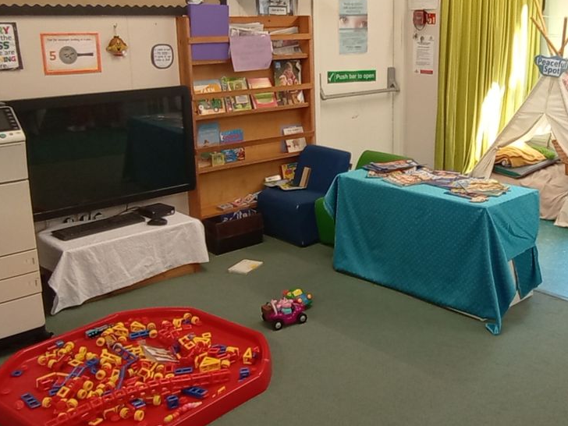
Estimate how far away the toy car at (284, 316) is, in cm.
370.5
